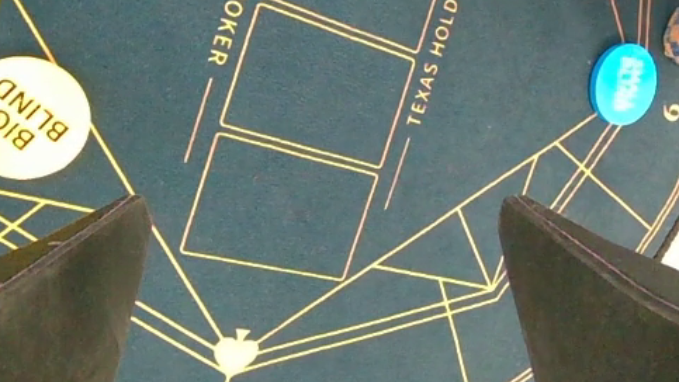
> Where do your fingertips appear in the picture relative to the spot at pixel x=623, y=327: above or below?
Above.
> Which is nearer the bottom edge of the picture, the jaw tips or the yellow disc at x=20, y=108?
The jaw tips.
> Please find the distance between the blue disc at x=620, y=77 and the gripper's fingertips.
0.282 m.
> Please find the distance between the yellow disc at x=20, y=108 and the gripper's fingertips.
0.159 m.
